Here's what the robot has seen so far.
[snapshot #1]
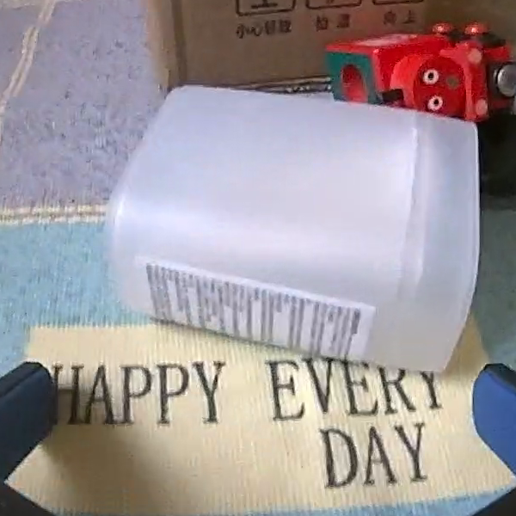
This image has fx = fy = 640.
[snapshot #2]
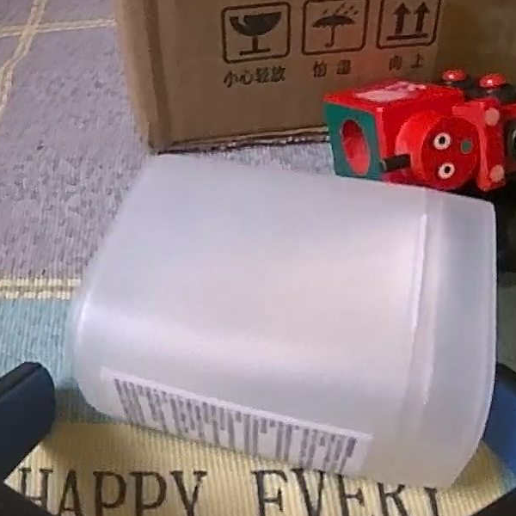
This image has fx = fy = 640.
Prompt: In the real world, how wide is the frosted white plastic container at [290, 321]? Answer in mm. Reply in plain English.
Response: Something like 82 mm.

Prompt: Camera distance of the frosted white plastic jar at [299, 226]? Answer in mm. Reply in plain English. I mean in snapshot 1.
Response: It's 137 mm away.

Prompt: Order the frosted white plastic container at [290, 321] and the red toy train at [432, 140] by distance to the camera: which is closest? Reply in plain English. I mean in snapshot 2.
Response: Going with the frosted white plastic container.

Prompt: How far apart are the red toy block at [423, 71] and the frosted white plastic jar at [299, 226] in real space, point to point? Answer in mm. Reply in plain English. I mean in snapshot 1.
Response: 75 mm

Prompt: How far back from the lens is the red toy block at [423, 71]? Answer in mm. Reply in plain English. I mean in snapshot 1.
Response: Around 182 mm.

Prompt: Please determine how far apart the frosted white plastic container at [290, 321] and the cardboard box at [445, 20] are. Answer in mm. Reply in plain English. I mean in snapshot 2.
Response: Around 122 mm.

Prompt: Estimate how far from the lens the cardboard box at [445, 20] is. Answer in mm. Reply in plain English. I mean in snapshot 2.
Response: About 192 mm.

